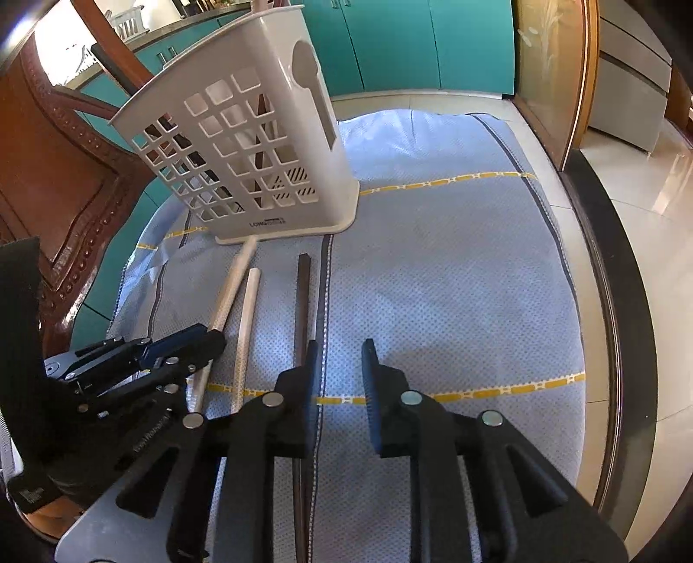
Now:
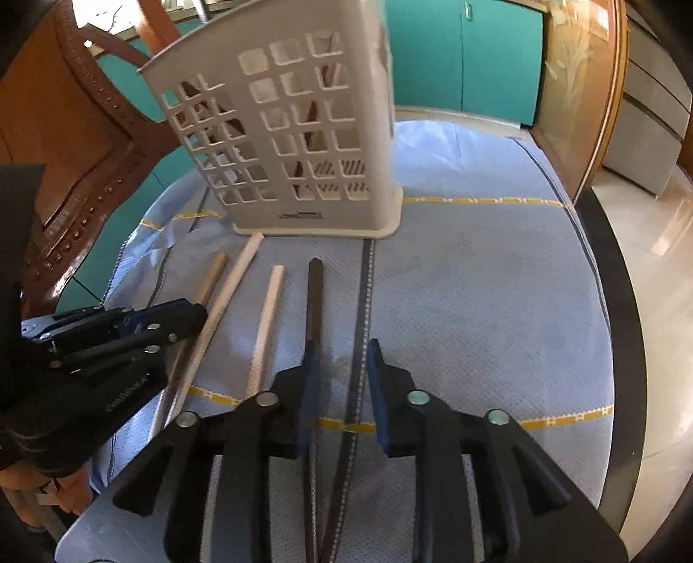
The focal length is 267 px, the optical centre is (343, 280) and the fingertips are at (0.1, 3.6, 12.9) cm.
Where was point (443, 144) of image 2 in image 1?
[398, 133]
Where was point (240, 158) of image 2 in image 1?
[207, 182]
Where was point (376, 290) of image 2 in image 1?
[333, 280]
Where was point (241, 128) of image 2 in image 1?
[201, 159]
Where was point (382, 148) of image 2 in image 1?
[319, 155]
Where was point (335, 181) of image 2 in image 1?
[286, 190]
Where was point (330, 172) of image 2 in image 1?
[280, 183]
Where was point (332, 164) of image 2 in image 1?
[280, 176]
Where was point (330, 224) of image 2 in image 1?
[292, 226]
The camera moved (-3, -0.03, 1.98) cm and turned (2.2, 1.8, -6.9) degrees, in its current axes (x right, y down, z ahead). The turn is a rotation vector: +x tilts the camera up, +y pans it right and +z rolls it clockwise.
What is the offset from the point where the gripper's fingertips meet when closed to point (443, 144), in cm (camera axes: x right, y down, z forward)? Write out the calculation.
Same point in image 1: (398, 133)
Lens distortion: too large to triangulate
Depth by eye: about 21.7 cm
Right of the camera: about 9.5 cm
Down from the camera: about -12.9 cm
From the fingertips = (right, down, depth) - fingertips = (9.5, -12.9, 21.7) - (0.1, 3.6, 12.9) = (9.4, -16.5, 8.8) cm
Between the fingers? no
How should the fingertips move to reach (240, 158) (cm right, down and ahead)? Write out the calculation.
Same point in image 1: (207, 182)
Lens distortion: too large to triangulate
Depth by eye: about 14.1 cm
Right of the camera: about -6.2 cm
Down from the camera: about -7.4 cm
From the fingertips = (right, down, depth) - fingertips = (-6.2, -7.4, 14.1) - (0.1, 3.6, 12.9) = (-6.3, -11.0, 1.2) cm
Between the fingers? no
